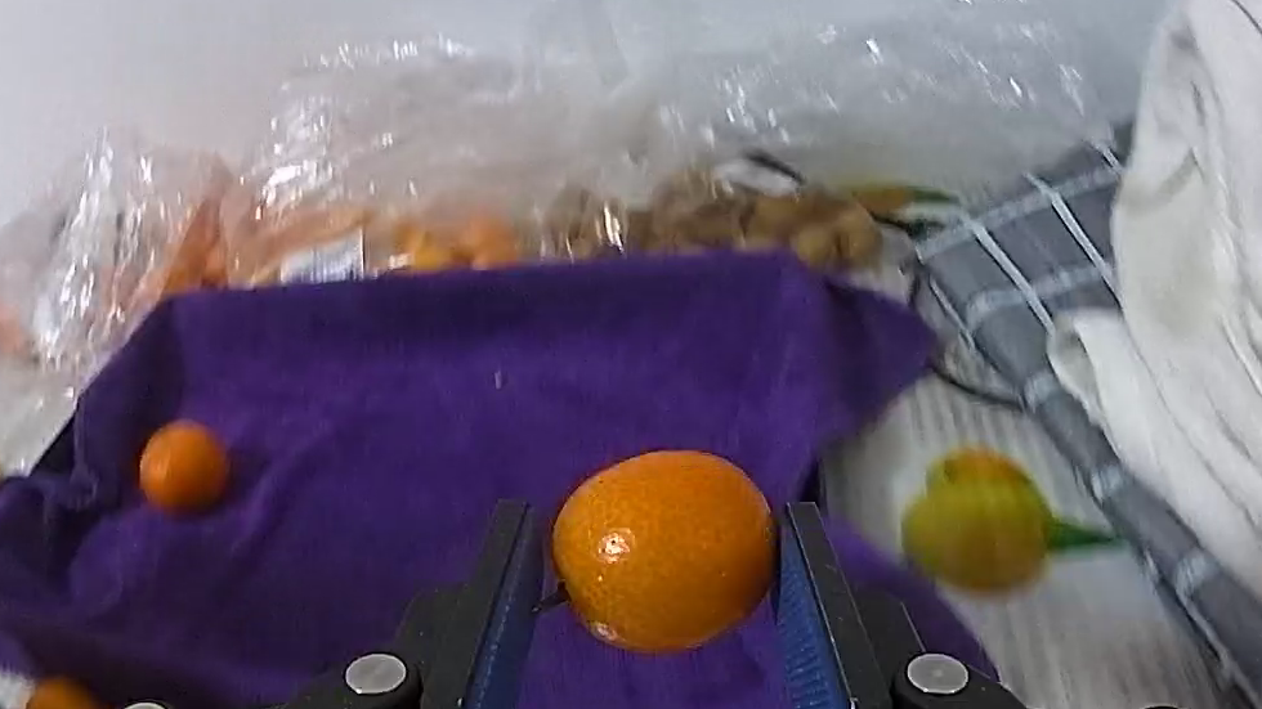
Question: Depth to the purple towel, please.
(A) 20.6 centimetres
(B) 32.1 centimetres
Answer: (B)

Question: Depth to the small orange fruit at (665, 547), please.
(A) 22.9 centimetres
(B) 10.4 centimetres
(C) 4.8 centimetres
(D) 50.1 centimetres
Answer: (B)

Question: gripper aperture needed for the small orange fruit at (665, 547)?
(A) 3.1 centimetres
(B) 6.8 centimetres
(C) 4.6 centimetres
(D) 10.1 centimetres
Answer: (A)

